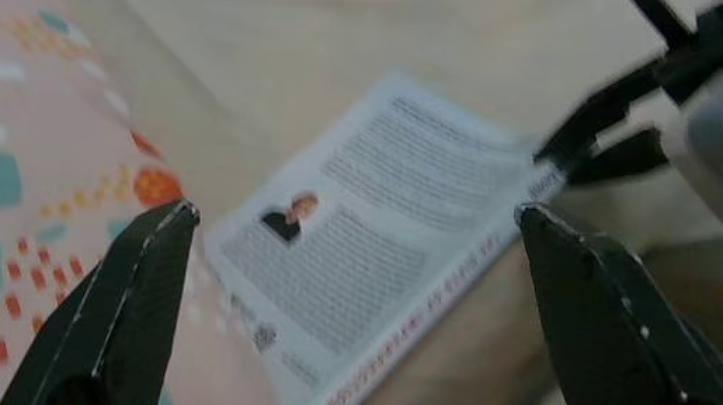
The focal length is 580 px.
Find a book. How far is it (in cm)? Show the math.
Pixel: (390, 231)
Edges: (287, 164), (440, 317)
Apparent size = sqrt((440 - 287)**2 + (317 - 164)**2) = 216 px
Physical size ~ 12.7 cm
Distance from the camera = focal length * physical size / apparent size = 580 * 12.7 / 216 = 34.1 cm
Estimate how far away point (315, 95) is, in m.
0.40
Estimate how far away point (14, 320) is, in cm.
19.6
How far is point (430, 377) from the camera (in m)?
0.29
